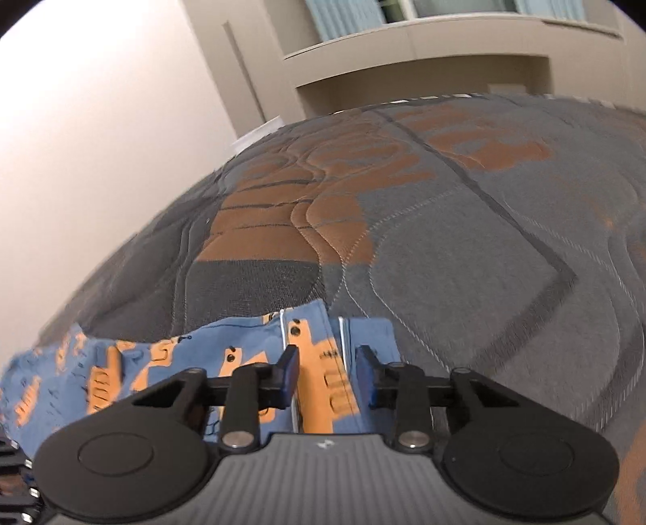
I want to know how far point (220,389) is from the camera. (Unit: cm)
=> 9.1 centimetres
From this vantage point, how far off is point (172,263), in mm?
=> 416 millimetres
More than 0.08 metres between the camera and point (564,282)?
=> yep
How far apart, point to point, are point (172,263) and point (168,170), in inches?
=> 53.9 inches
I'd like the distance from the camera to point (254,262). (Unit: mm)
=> 332 millimetres
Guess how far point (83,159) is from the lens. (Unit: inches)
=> 39.7 inches
